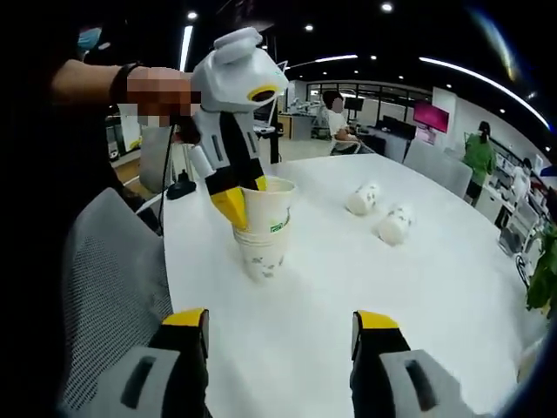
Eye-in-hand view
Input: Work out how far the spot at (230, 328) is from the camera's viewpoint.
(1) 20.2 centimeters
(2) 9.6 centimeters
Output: (1)
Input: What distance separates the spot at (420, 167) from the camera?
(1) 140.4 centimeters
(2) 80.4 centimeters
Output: (2)
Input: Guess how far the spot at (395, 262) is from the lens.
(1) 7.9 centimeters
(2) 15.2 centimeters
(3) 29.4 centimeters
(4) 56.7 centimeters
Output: (3)
